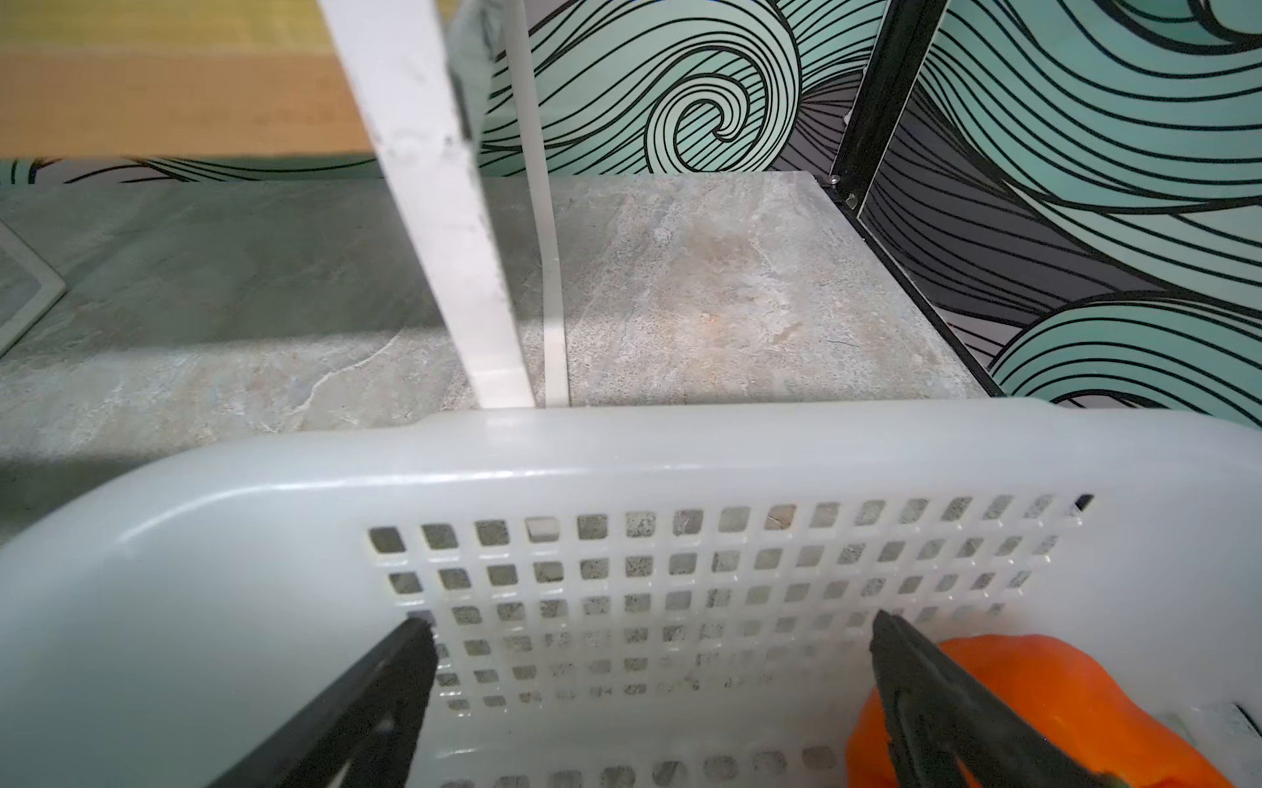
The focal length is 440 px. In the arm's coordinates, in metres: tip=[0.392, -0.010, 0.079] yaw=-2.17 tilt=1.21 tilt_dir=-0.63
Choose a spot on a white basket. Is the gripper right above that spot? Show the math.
White basket: pixel (659, 565)
Where the gripper would land: (632, 684)
Gap right in the picture ~ 0.003 m
Gap up in the picture ~ 0.014 m
Picture right, in the arm's axes = (cos(yaw), sin(yaw)) = (cos(-2.17), sin(-2.17)) = (-0.564, -0.826)
Picture up, in the arm's axes = (-sin(yaw), cos(yaw)) = (0.826, -0.564)
Move = gap right * picture right + gap up * picture up = 0.003 * (-0.564, -0.826) + 0.014 * (0.826, -0.564) = (0.010, -0.010) m
New position = tip + move = (0.392, -0.010) + (0.010, -0.010) = (0.402, -0.020) m
Distance to move = sqrt(0.010**2 + (-0.010)**2) = 0.014 m
Lined up (within 0.02 m)? 0.014 < 0.02, so yes
